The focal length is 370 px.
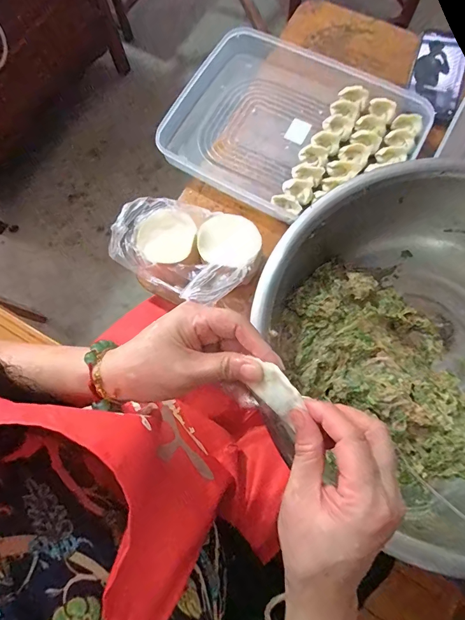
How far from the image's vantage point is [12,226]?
1145 millimetres

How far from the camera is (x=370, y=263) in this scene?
49.7 cm

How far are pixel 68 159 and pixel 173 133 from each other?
74.1cm

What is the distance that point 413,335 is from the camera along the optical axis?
1.570 feet

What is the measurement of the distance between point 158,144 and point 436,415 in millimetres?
497

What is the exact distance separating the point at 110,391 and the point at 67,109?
1270 mm

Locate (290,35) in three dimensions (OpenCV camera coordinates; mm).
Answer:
(95, -451, 611)

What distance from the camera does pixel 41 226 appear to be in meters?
1.160

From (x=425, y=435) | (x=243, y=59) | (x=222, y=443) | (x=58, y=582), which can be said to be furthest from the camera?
(x=243, y=59)

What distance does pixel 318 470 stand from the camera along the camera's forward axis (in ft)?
0.795

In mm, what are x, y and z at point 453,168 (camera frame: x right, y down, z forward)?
(230, -148, 387)

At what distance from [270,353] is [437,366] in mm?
306

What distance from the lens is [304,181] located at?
520mm

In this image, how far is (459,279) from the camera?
48.7 centimetres

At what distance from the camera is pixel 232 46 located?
0.587 metres

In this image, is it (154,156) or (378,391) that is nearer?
(378,391)

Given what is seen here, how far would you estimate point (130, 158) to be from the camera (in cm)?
117.3

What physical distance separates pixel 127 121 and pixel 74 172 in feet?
0.763

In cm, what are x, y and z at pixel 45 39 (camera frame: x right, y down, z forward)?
(-51.6, -74.8, 102.7)

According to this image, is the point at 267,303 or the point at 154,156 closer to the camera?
the point at 267,303

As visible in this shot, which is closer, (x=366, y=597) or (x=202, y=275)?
(x=202, y=275)

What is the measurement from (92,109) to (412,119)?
3.385 ft

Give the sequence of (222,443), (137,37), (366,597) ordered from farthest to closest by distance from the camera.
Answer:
(137,37) > (366,597) > (222,443)
